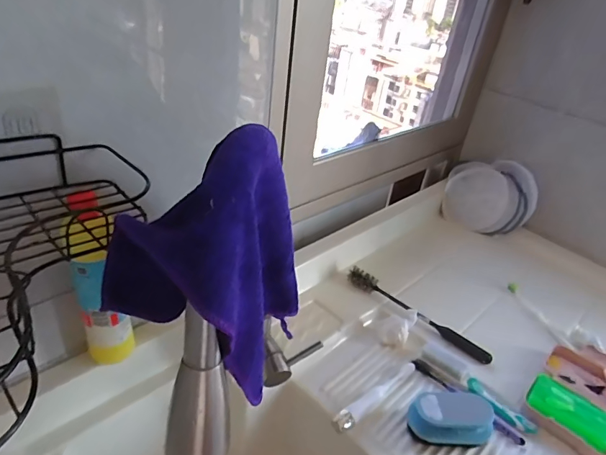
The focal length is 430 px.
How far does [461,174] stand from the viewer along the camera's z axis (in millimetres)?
1056

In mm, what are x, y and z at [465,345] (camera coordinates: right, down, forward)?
(275, 199, 722)

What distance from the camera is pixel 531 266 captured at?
936 millimetres

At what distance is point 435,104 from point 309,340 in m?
0.927

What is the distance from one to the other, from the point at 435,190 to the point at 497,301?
34.8 centimetres

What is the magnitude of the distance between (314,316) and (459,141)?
629mm

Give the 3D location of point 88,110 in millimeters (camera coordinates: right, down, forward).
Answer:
(-216, -118, 430)

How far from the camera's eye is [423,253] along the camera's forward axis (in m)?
0.967

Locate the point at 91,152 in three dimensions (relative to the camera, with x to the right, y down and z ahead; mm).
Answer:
(-225, -79, 455)

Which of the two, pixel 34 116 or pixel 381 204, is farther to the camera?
pixel 381 204

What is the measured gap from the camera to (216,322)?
28.6cm

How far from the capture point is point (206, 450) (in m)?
0.331

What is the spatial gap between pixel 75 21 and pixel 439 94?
1087 millimetres

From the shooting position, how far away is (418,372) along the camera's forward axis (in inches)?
26.65

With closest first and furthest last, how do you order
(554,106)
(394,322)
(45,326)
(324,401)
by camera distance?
(45,326), (324,401), (394,322), (554,106)

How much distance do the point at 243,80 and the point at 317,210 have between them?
0.300m

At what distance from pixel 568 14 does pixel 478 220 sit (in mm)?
530

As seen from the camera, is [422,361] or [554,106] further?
[554,106]

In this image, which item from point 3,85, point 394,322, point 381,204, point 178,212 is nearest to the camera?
point 178,212

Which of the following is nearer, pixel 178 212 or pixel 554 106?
pixel 178 212

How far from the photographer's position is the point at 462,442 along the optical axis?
0.570 metres

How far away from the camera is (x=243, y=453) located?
0.662m

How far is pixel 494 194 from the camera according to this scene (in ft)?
3.356
